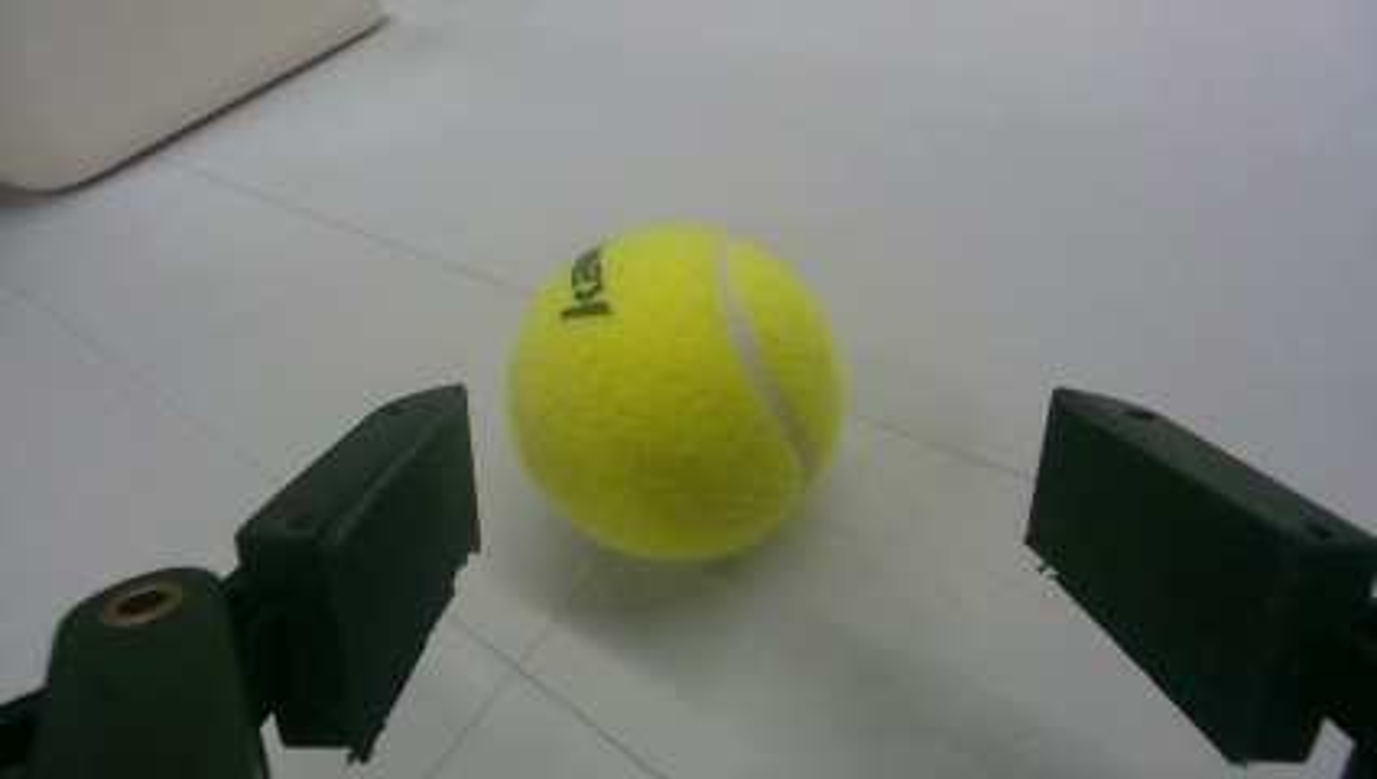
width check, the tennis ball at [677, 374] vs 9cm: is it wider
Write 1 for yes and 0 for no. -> 0
